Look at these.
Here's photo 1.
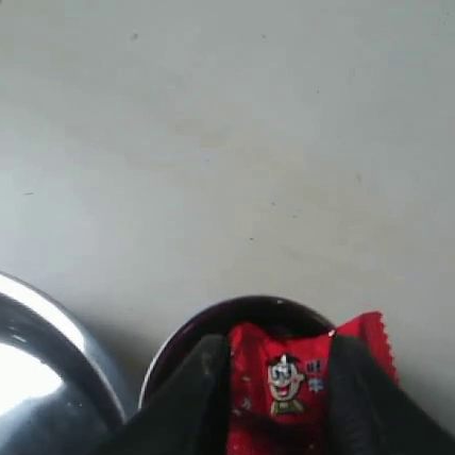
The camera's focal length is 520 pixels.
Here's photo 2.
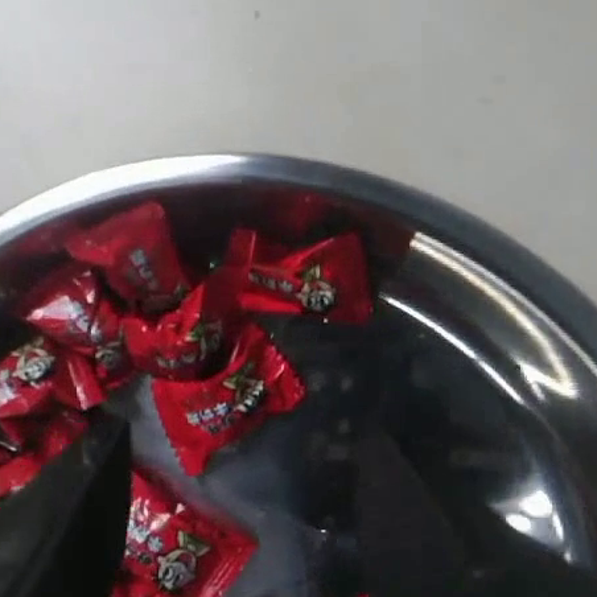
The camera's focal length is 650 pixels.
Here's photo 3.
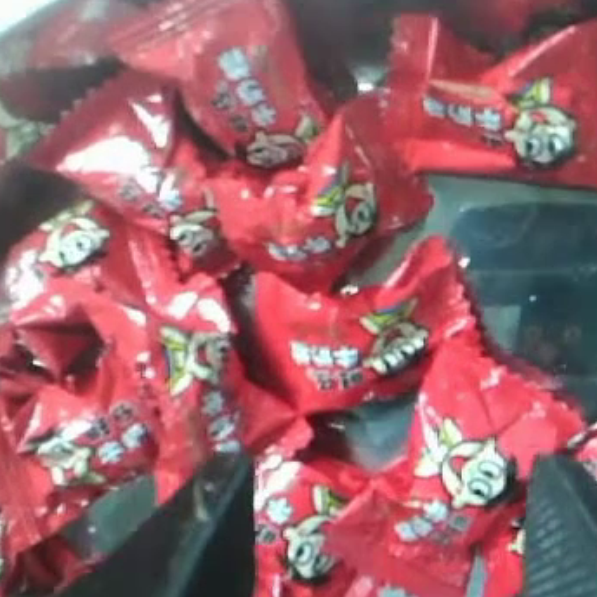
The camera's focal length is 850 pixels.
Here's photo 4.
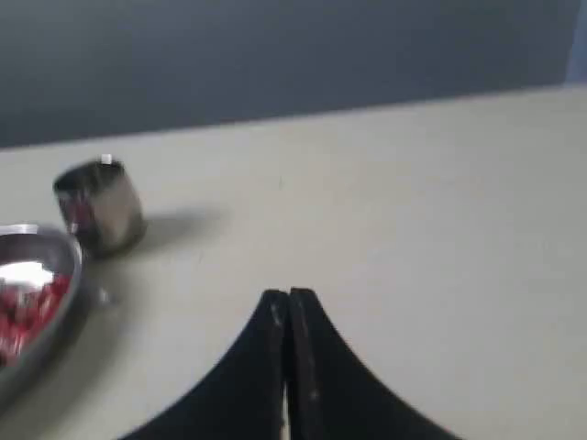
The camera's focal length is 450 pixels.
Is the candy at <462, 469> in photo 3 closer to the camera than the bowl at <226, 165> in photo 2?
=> Yes.
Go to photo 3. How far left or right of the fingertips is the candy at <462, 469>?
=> Right by 0.4 inches.
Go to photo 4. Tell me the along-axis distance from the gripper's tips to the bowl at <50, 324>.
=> ~7.4 inches.
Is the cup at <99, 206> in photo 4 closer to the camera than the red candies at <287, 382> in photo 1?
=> No.
